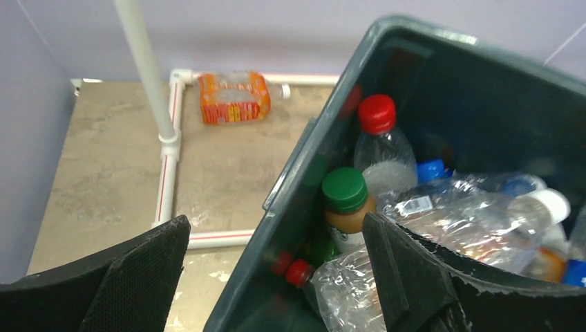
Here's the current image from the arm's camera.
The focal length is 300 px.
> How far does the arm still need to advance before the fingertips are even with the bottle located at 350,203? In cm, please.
The bottle located at 350,203 is 7.0 centimeters ahead.
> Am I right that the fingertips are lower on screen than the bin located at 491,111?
Yes.
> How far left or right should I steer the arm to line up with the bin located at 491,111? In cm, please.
Roughly 17.6 centimeters to the right for the bin located at 491,111.
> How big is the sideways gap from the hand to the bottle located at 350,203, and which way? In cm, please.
Probably 5.4 centimeters to the right.
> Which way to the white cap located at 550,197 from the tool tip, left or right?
Right, judging by the image.
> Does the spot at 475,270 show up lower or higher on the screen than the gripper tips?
In the frame, the spot at 475,270 appears lower than the gripper tips.
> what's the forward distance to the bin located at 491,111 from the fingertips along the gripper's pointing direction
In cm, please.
Around 12.6 centimeters forward.
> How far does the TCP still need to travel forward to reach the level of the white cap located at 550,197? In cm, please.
6.6 centimeters in the pointing direction.
